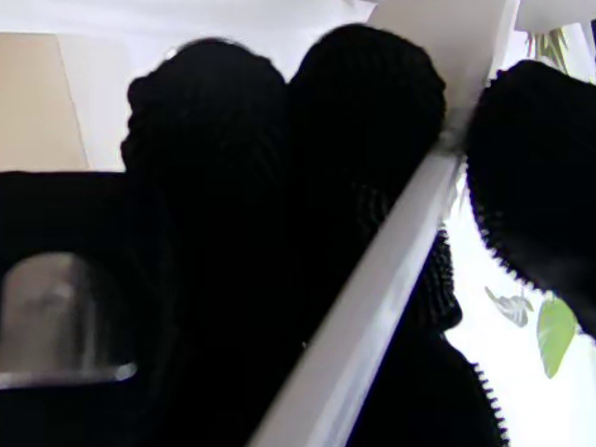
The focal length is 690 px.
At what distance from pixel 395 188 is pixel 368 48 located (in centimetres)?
1.7

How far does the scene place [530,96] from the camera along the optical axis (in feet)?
0.273

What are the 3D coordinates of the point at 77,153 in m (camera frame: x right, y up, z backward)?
(-0.138, 0.043, -0.418)

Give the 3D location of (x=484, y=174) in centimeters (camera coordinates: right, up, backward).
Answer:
(2.1, 0.6, -8.6)

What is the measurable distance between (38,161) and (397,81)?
1.179 ft

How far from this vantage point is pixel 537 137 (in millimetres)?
81

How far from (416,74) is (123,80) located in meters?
0.392

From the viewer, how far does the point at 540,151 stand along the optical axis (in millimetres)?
80

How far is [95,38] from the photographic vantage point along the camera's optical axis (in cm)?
43.0

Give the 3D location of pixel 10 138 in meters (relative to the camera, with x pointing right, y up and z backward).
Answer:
(-0.170, 0.049, -0.388)

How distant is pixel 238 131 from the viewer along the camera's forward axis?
0.244 feet

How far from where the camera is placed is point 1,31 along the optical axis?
0.378m

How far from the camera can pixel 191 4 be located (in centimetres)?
48.9

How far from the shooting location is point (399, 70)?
0.268 feet

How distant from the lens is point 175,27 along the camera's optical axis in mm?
477
